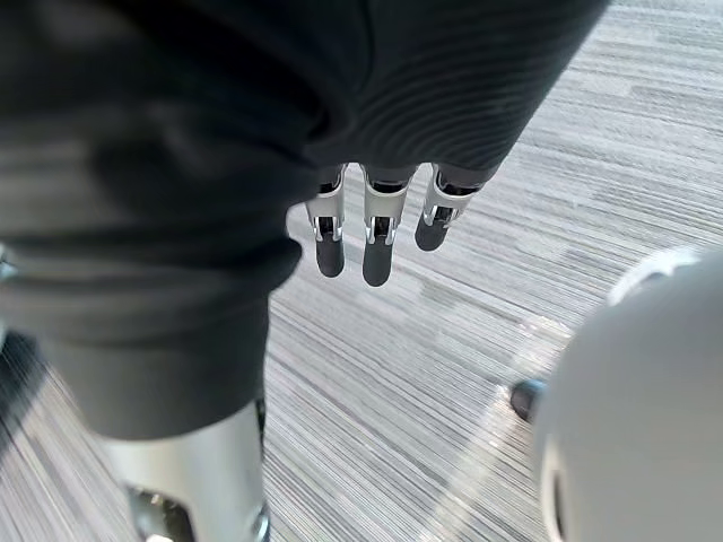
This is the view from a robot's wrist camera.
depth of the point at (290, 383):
25 in
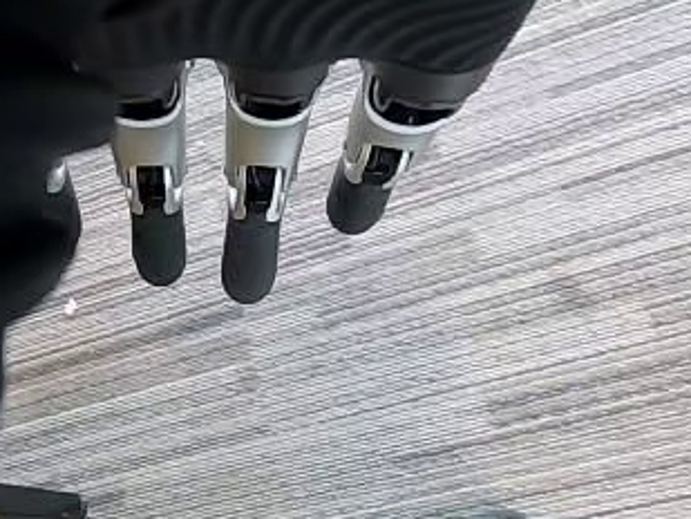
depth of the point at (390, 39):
3 in
